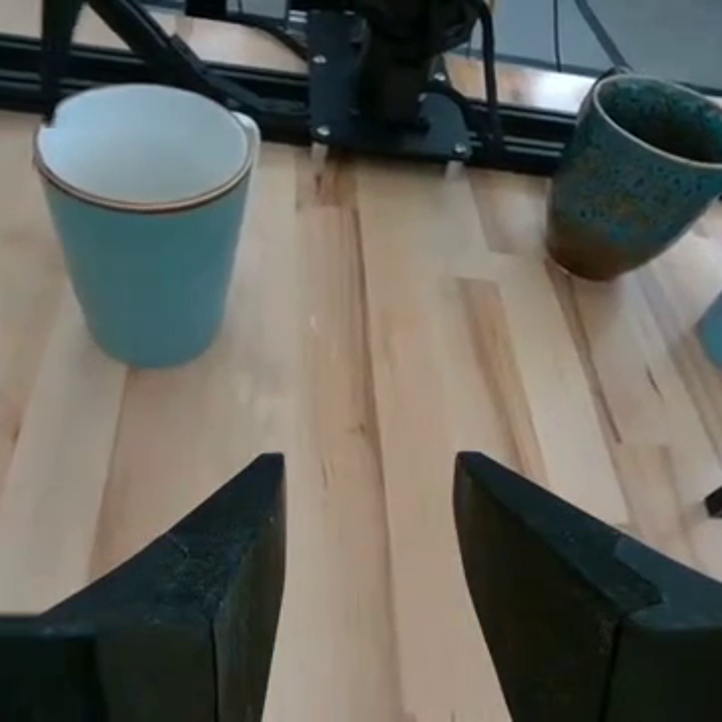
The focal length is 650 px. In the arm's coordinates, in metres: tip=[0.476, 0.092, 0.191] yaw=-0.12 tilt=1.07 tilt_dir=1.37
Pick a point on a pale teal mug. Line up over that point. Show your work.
Pale teal mug: pixel (145, 149)
Spot straight below the gripper: below the image
Gap right in the image ≈ -0.077 m
Gap up in the image ≈ 0.201 m
Image right, in the arm's axes = (cos(yaw), sin(yaw)) = (cos(-0.12), sin(-0.12)) = (0.993, -0.120)
Image up, in the arm's axes = (-sin(yaw), cos(yaw)) = (0.120, 0.993)
Move = gap right × image right + gap up × image up = -0.077 × (0.993, -0.120) + 0.201 × (0.120, 0.993) = (-0.052, 0.209) m
Target = tip + move = (0.476, 0.092) + (-0.052, 0.209) = (0.424, 0.301) m
Length of the move = √((-0.052)² + 0.209²) = 0.215 m
Lined up already (within 0.02 m)? 0.215 ≥ 0.02, so no
